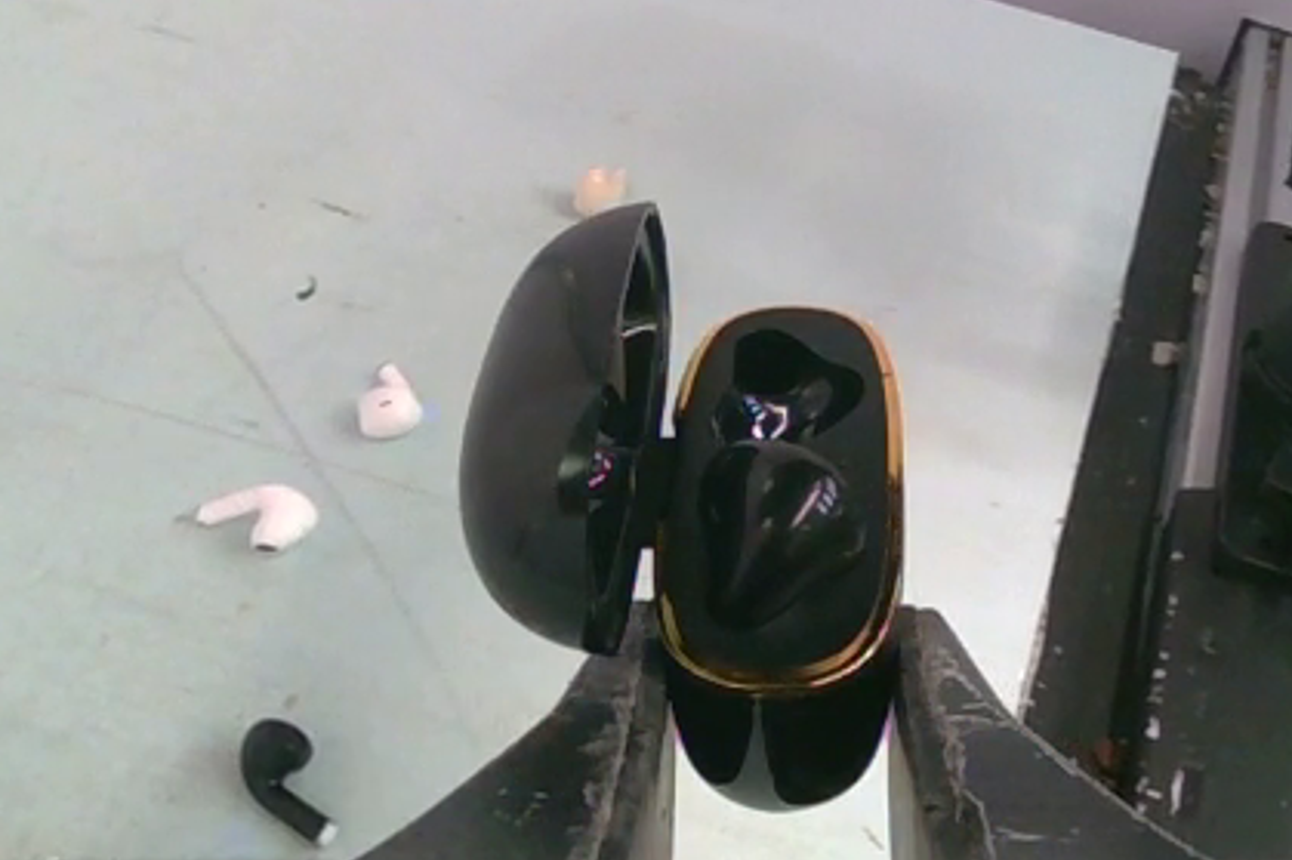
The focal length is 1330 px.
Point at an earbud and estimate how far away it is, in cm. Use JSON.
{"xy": [279, 747], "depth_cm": 29.8}
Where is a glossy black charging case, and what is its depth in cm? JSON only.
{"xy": [741, 479], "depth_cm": 12.0}
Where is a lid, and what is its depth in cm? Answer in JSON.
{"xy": [568, 386], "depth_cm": 11.4}
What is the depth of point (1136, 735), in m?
0.351
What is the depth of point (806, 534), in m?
0.117
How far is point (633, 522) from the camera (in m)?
0.118
